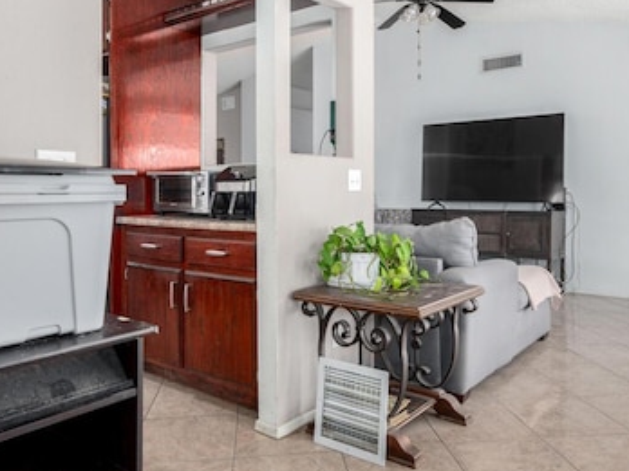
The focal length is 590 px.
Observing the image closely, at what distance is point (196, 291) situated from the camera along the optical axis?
2984 mm

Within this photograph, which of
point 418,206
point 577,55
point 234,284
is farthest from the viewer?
point 418,206

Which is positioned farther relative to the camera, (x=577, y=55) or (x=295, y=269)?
(x=577, y=55)

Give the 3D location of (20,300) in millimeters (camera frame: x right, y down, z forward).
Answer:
(-526, 114, 1078)

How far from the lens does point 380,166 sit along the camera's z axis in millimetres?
7243

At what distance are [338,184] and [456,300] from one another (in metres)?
0.79

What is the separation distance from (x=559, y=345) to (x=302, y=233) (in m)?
2.36

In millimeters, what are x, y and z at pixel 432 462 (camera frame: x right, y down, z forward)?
(457, 868, 2328)

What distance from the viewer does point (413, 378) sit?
2.96 meters

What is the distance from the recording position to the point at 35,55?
1475 mm

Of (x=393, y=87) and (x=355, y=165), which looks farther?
(x=393, y=87)

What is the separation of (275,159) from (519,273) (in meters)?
1.98

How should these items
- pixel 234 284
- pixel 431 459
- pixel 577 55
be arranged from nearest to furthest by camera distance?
pixel 431 459, pixel 234 284, pixel 577 55

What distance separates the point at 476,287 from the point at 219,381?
1313mm

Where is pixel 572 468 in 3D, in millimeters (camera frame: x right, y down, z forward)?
(974, 873, 2281)

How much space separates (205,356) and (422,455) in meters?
1.17

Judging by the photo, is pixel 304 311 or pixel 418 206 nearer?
pixel 304 311

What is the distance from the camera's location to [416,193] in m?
6.97

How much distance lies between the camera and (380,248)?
2.46m

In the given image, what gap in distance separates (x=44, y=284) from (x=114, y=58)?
285cm

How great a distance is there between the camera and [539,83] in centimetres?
596

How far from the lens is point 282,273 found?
8.28 feet

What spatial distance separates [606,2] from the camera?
15.6 feet
